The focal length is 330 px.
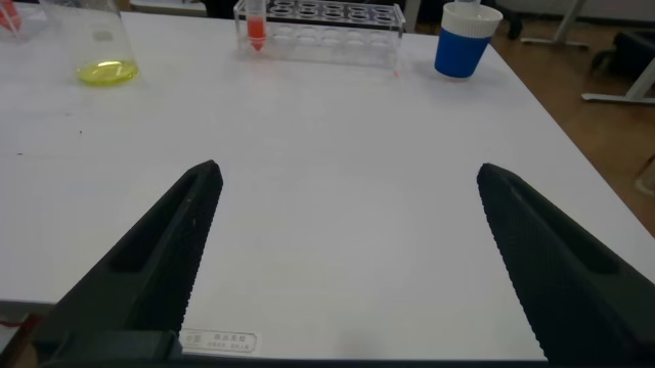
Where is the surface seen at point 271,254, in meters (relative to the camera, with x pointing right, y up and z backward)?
(-0.042, -0.052, -0.260)

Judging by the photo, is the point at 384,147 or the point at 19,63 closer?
the point at 384,147

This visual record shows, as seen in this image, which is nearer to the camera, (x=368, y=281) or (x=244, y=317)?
(x=244, y=317)

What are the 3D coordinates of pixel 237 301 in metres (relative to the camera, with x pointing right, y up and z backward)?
(-0.061, -0.079, -0.231)

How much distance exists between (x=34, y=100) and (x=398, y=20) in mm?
492

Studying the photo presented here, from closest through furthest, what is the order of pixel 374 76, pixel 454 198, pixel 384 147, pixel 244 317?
pixel 244 317, pixel 454 198, pixel 384 147, pixel 374 76

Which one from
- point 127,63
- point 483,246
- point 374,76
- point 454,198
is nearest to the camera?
point 483,246

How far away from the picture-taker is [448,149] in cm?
37.2

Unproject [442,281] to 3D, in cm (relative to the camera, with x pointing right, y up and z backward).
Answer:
(8.9, -7.2, -25.2)

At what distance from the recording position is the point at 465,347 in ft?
0.715

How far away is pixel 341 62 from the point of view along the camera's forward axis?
0.520 meters

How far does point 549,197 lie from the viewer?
0.328 meters

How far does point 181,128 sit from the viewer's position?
1.219 feet

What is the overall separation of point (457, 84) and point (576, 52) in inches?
114.10

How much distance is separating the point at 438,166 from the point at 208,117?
0.877 feet

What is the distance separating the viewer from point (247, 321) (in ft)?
0.724

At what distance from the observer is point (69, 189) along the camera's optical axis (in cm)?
29.5

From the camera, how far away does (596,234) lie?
0.972 ft

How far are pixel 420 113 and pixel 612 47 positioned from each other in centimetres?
339.1

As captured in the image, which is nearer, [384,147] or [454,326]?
[454,326]

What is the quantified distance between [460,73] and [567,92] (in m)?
2.130

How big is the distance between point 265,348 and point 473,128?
1.132ft

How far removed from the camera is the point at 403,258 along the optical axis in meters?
0.265
